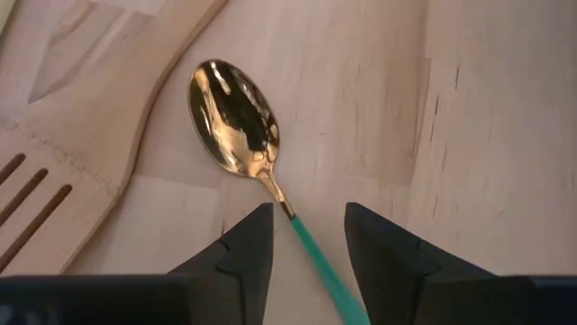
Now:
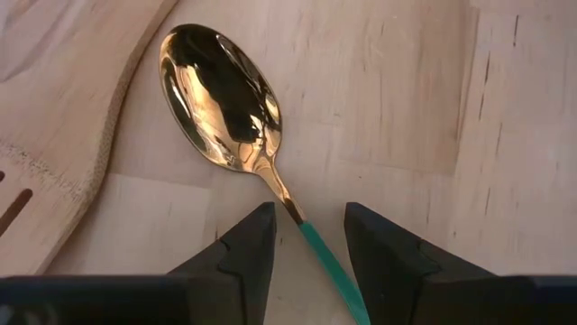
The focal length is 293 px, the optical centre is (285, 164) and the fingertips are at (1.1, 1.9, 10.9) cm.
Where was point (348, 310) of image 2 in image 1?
[333, 302]
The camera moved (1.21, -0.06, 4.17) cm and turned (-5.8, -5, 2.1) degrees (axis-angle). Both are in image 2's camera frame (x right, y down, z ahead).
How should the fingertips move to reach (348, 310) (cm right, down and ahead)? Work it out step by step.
Match in image 1: (333, 302)
Lens distortion: small
Without the rotation = (333, 302) rotated by (5.8, 5, -2.1) degrees = (362, 267)
Parallax in y = 267 − 310 = -43 px
Pixels from centre = 267 − 164 = 103 px
Depth = (focal length × move down − pixels from centre × move ahead) / parallax = (293 × (-0.06) − 103 × 4.17) / (-43) = (-17.58 − 429.51) / (-43) = -447.09 / (-43) = 10.4 cm
Right of the camera = (x − centre x) × depth / focal length = (348 − 285) × 10.4 / 293 = 2.2 cm
Down from the camera = (y − centre y) × depth / focal length = (310 − 164) × 10.4 / 293 = 5.2 cm
Offset = (right, down, depth) − fingertips = (2.2, 5.2, 10.4) − (1.1, 1.9, 10.9) = (1.1, 3.3, -0.5) cm
Between the fingers? no
